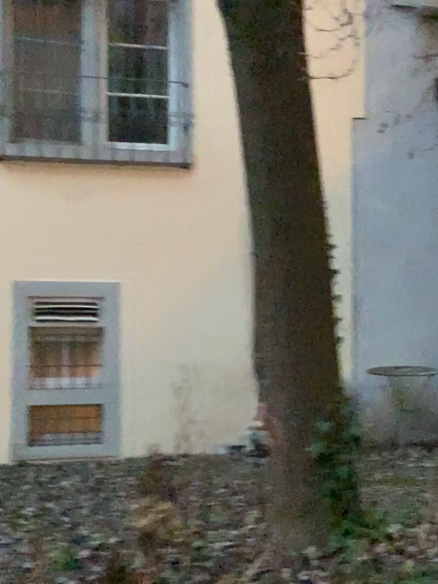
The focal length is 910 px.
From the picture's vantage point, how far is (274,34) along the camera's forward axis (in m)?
3.61

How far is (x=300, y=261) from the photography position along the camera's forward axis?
372 cm

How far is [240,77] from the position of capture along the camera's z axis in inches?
147

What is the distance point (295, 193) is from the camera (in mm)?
3709

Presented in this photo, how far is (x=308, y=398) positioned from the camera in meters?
3.66

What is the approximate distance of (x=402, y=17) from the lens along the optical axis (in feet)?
12.0
